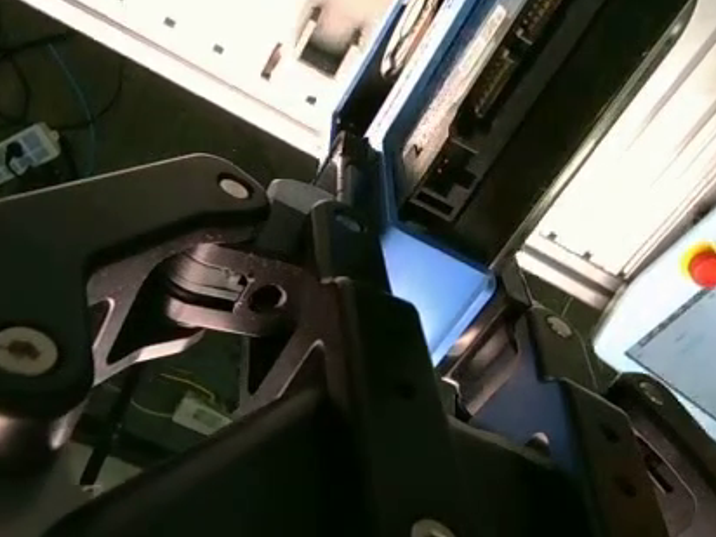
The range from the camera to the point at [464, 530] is 6.8 cm.
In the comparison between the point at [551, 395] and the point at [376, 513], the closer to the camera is the point at [376, 513].
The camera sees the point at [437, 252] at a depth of 12.6 cm.
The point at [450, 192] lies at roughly 12.8 cm from the camera.
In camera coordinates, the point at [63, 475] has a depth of 6.9 cm.
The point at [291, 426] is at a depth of 7.9 cm.
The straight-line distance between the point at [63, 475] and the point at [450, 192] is 8.3 cm.
